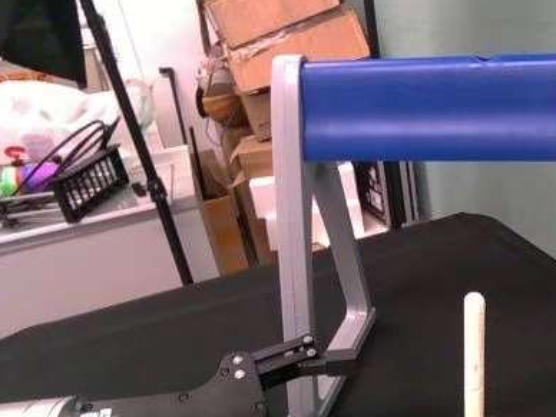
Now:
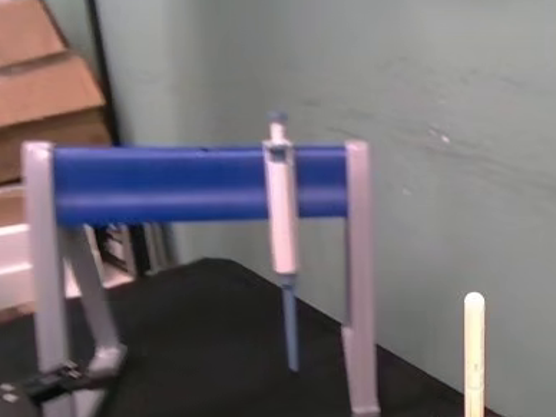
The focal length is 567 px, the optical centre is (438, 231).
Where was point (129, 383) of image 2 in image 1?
[378, 356]
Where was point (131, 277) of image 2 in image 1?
[386, 228]
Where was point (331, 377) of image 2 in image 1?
out of view
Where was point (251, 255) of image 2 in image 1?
[504, 214]
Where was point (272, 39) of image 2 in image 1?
out of view
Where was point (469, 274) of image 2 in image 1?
out of view
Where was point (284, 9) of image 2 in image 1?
out of view
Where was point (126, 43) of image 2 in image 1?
out of view
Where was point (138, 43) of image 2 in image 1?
out of view
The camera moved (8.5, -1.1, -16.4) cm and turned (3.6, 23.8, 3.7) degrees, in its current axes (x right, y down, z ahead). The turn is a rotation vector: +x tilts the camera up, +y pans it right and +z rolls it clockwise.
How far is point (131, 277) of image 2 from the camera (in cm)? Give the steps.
Match in image 1: (386, 228)
Lens distortion: small
Without the rotation = (386, 228) rotated by (-3.6, -23.8, -3.7) degrees = (124, 279)
Disparity in x = 124 - 131 = -7 px, too small to triangulate
Depth by eye ~ 167.2 cm
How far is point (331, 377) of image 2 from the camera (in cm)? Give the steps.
Match in image 1: out of view, so can't triangulate
Depth by eye ~ 65.0 cm
